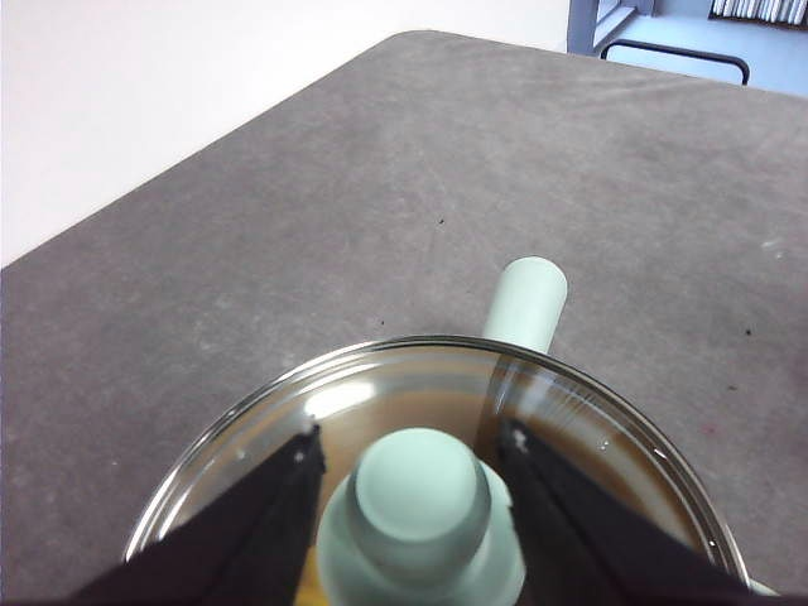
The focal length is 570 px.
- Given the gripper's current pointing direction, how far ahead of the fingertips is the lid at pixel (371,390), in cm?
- Approximately 7.6 centimeters
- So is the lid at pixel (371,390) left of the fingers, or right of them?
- Left
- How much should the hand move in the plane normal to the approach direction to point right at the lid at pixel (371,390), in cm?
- Left by 1.6 centimeters and down by 3.0 centimeters
